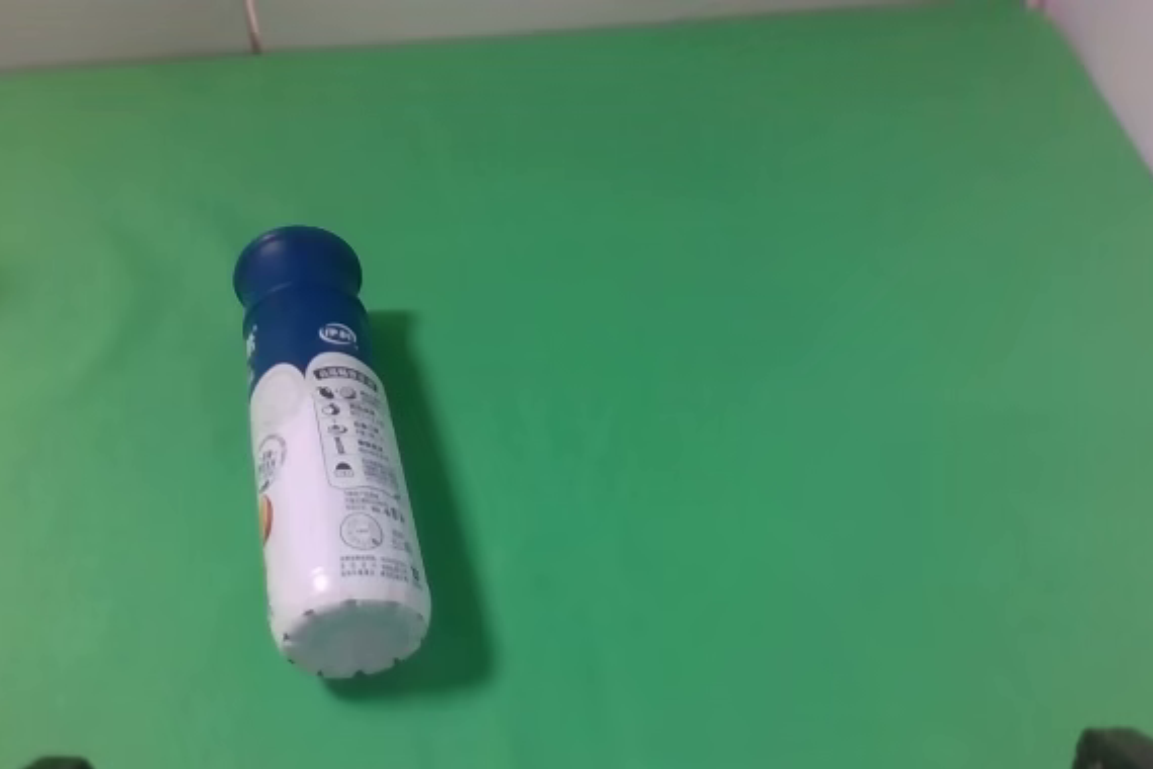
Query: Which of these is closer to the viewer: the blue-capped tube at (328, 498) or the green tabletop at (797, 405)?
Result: blue-capped tube
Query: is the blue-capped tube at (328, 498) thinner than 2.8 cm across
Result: nope
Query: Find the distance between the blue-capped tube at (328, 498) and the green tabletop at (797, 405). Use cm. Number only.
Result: 20.0
